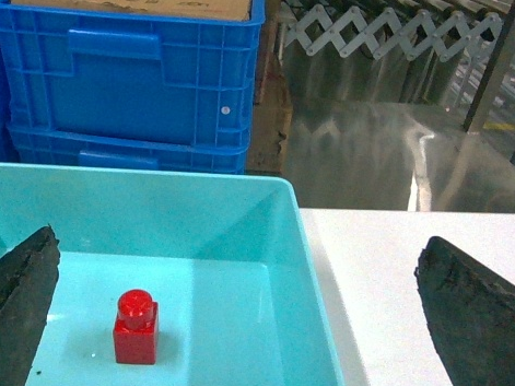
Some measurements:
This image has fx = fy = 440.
**Question:** Would the red block at (136, 326) go between two walls 2 inches apart? (Y/N)
**Answer:** Y

**Question:** How far does the blue box at (115, 201) lie from the point of view of this shot? (in inches)
**Answer:** 16.2

**Question:** What's the depth of the grey folding lattice at (387, 26) in this frame? (in inches)
**Answer:** 53.9

**Question:** In terms of depth, which comes first from the camera: the red block at (136, 326) or the shelf at (503, 37)?
**Answer:** red block

